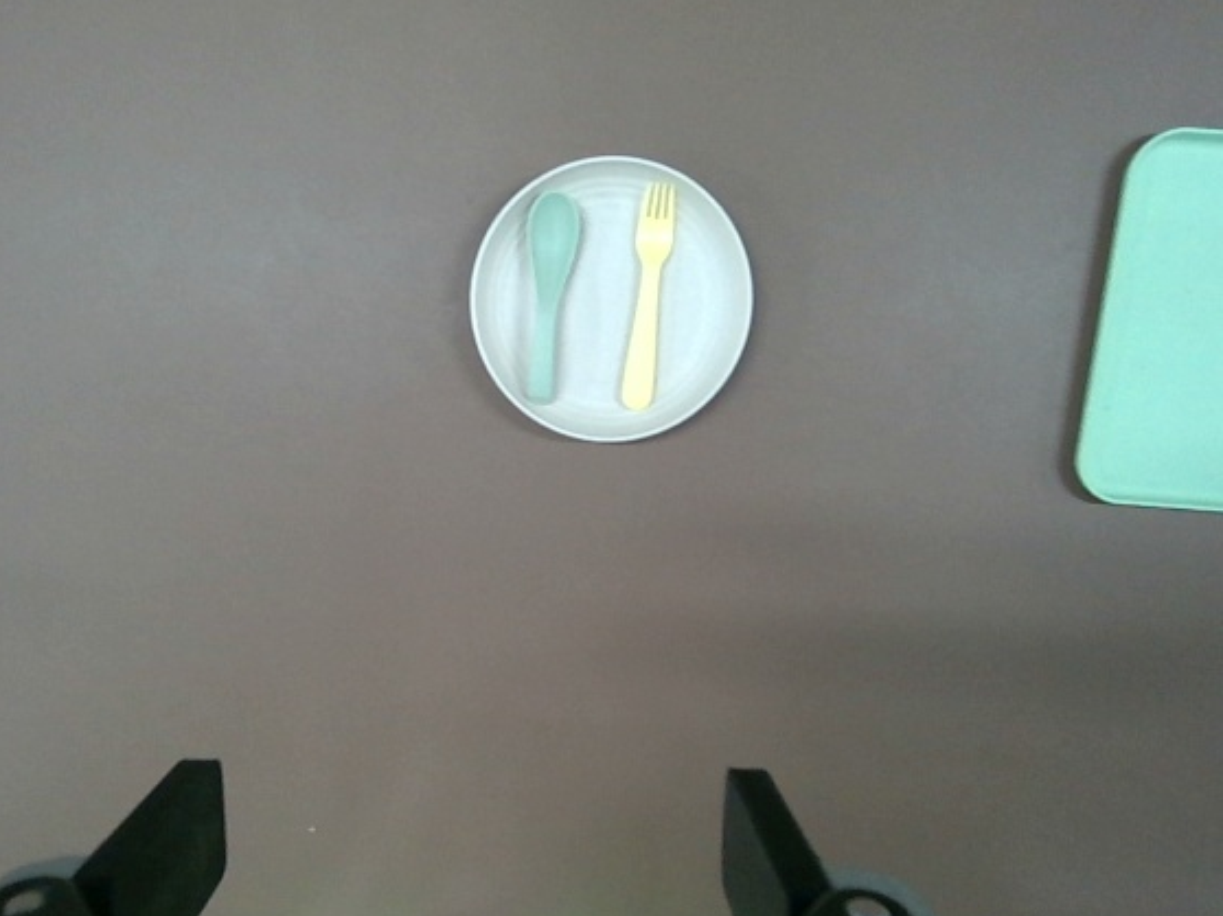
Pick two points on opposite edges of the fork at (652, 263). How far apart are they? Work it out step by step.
Physical span ≈ 16.2 cm
Edge pixels: (638, 409), (660, 182)
Span in pixels = √((660 - 638)² + (409 - 182)²) = 228 px
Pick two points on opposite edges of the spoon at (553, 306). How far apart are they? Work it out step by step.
Physical span ≈ 14.6 cm
Edge pixels: (553, 193), (553, 399)
Span in pixels = 399 - 193 = 206 px
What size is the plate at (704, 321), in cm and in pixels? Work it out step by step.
Physical span ≈ 20.4 cm
Edge pixels: (612, 156), (612, 441)
Span in pixels = 441 - 156 = 285 px
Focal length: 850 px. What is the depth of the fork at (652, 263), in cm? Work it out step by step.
Distance from the camera = focal length · physical span / span in pixels = 850 · 16.2 / 228 = 60.4 cm
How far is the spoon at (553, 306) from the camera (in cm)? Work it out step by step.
Distance from the camera = focal length · physical span / span in pixels = 850 · 14.6 / 206 = 60.2 cm
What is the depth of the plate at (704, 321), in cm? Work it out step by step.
Distance from the camera = focal length · physical span / span in pixels = 850 · 20.4 / 285 = 60.8 cm
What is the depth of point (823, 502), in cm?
64.4
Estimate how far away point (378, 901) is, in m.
0.70
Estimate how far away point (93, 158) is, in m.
0.62
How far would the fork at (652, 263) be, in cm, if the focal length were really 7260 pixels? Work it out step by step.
Distance from the camera = focal length · physical span / span in pixels = 7260 · 16.2 / 228 = 515.8 cm
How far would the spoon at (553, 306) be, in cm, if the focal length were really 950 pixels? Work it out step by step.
Distance from the camera = focal length · physical span / span in pixels = 950 · 14.6 / 206 = 67.3 cm
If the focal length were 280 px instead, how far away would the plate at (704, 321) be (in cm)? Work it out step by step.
Distance from the camera = focal length · physical span / span in pixels = 280 · 20.4 / 285 = 20.0 cm
